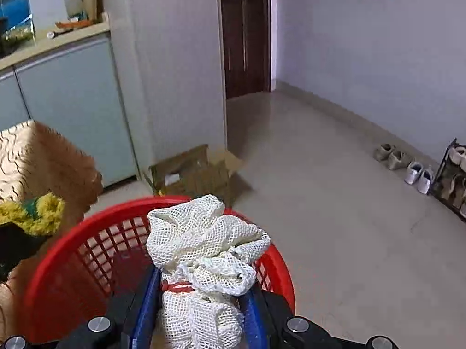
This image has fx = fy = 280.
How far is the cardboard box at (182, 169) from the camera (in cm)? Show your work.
True size ≈ 28.5 cm
Endpoints: (154, 165), (230, 178)
Size in pixels = sqrt((230 - 154)^2 + (178 - 165)^2) = 77 px
Depth = focal length * true size / size in pixels = 280 * 28.5 / 77 = 103.6 cm
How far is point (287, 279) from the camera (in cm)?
19.2
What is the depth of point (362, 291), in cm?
85.3
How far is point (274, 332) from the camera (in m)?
0.074
